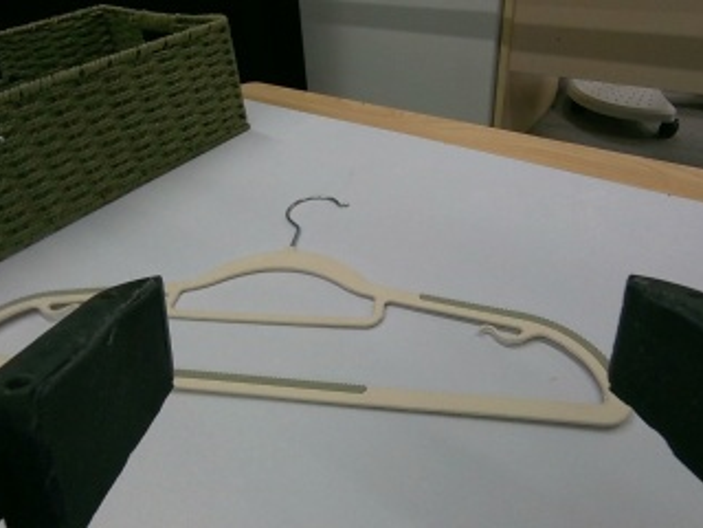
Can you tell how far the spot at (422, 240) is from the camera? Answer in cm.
about 36.4cm
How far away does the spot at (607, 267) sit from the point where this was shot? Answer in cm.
about 32.1cm
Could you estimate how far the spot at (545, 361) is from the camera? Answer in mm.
about 267mm
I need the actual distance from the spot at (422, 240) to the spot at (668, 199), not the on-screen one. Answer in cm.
about 19.7cm
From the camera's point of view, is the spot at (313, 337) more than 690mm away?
no
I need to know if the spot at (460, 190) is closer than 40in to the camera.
yes
